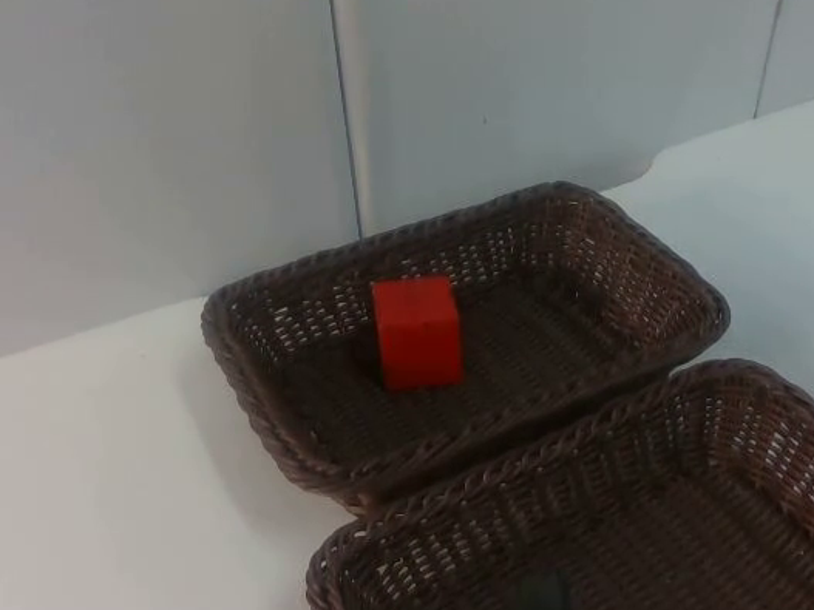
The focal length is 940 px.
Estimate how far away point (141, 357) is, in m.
0.647
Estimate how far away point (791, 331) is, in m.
0.674
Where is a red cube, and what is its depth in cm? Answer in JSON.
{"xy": [417, 314], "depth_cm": 57.6}
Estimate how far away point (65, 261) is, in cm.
62.3
